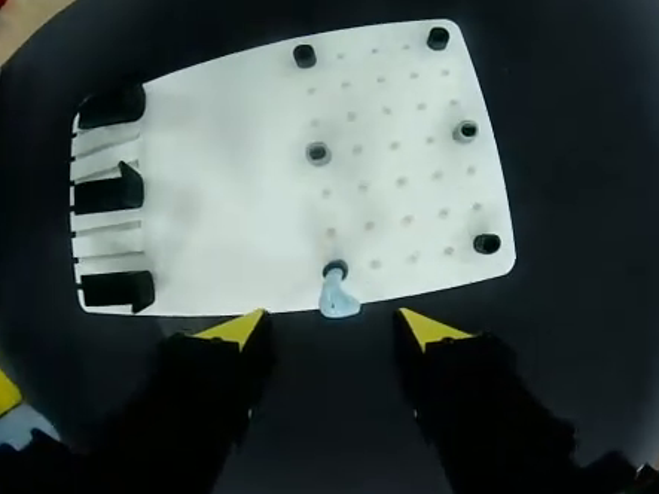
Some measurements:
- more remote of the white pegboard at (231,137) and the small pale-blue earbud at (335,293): white pegboard
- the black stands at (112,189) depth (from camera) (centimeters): 16
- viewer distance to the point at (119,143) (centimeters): 17
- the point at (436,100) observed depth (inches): 6
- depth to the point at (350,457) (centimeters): 18
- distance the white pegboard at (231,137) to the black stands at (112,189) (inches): 3
